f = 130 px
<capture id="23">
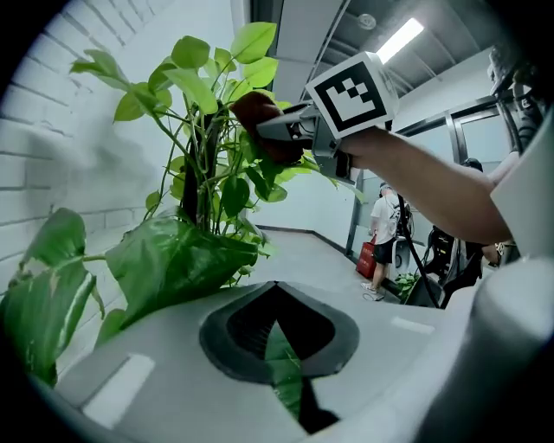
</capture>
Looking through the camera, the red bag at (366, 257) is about 7 feet away.
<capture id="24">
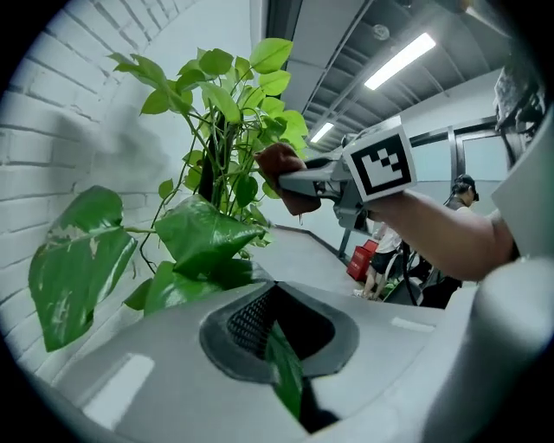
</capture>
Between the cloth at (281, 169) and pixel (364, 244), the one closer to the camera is the cloth at (281, 169).
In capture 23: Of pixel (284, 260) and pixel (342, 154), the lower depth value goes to pixel (342, 154).
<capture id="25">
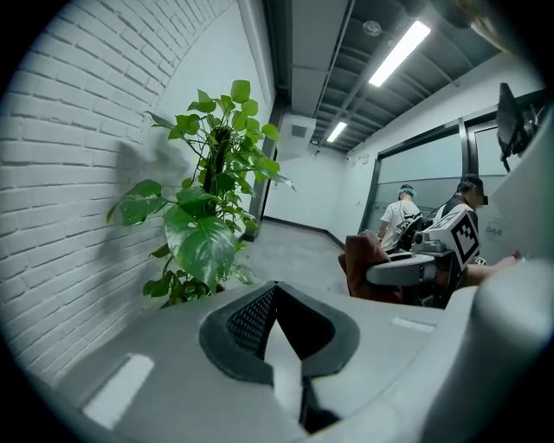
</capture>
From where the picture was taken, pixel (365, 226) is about 9 feet away.
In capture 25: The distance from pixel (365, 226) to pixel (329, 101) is 10 feet.
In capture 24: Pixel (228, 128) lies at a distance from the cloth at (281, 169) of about 1 foot.
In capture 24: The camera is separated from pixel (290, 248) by 10 feet.
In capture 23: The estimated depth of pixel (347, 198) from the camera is 10 feet.
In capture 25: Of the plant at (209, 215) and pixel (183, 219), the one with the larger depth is the plant at (209, 215).
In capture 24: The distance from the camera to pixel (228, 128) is 1 foot.
